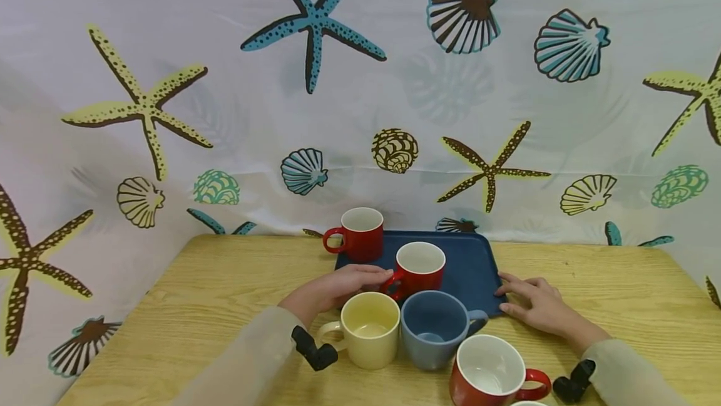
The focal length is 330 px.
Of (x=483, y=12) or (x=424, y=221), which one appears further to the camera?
(x=424, y=221)

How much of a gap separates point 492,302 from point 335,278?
0.288 meters

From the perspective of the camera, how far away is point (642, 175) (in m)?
0.545

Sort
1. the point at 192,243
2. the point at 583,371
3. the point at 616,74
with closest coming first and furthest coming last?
the point at 583,371 < the point at 616,74 < the point at 192,243

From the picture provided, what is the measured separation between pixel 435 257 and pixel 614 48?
407mm

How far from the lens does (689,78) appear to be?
442 millimetres

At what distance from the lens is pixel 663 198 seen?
22.46 inches

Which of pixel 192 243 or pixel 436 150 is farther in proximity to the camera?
pixel 192 243

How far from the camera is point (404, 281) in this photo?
0.540 m

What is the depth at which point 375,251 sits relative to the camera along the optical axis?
660mm

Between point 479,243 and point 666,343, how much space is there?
0.331m

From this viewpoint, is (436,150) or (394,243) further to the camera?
(394,243)

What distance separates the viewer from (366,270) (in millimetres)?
514

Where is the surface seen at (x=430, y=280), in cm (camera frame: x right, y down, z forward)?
(11.6, 14.1, 53.9)

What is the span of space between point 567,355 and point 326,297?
0.370 metres

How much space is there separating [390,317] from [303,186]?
313 millimetres

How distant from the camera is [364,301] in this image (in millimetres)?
463

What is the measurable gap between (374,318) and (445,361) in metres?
0.117

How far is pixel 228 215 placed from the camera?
72.0 cm

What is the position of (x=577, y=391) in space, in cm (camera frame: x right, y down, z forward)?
(27.8, 26.8, 40.3)

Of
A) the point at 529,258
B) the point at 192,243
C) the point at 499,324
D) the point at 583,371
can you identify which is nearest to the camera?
the point at 583,371

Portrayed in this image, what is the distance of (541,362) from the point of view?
0.459m

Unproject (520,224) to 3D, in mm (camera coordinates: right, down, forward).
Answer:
(334, 50, 668)
